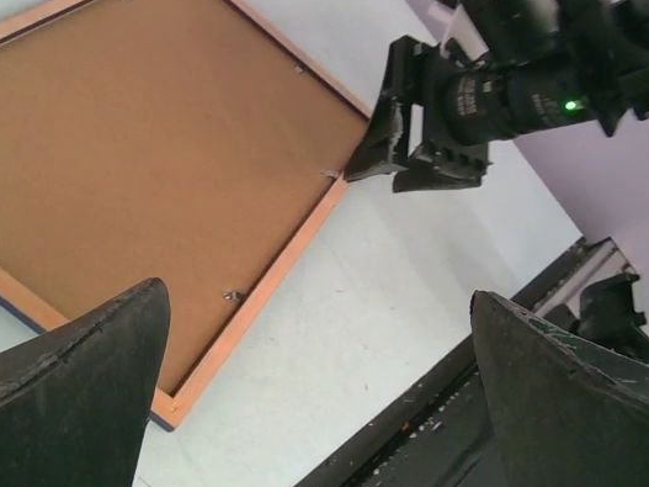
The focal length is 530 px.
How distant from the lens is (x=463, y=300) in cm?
60.5

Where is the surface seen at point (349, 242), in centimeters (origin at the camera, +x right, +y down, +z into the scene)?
(2.6, -0.2, 55.9)

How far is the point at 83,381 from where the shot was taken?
3.84 inches

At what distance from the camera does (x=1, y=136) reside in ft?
1.387

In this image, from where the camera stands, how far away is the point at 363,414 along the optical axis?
47.6 centimetres

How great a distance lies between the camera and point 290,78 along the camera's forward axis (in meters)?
0.621

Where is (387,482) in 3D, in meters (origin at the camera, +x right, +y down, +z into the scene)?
(0.054, 0.206, 0.456)

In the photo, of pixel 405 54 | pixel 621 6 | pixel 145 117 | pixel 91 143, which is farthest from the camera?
pixel 145 117

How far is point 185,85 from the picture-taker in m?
0.538

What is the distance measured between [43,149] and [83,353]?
398 millimetres

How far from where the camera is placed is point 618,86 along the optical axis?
30.5cm

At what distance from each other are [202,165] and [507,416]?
43.0 centimetres

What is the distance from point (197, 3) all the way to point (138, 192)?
0.900ft

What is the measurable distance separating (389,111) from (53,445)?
363mm

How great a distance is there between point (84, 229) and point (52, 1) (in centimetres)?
24.5

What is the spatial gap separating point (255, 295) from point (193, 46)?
0.293m

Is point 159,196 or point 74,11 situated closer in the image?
point 159,196

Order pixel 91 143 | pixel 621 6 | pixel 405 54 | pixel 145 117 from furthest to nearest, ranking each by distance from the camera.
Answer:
pixel 145 117 > pixel 91 143 > pixel 405 54 > pixel 621 6

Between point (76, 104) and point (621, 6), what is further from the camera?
point (76, 104)

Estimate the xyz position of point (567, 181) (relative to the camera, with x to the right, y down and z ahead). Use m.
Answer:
(0.383, -0.098, 0.834)

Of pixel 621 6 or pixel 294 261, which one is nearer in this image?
pixel 621 6

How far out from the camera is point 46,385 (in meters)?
0.085

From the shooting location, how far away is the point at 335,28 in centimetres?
72.2
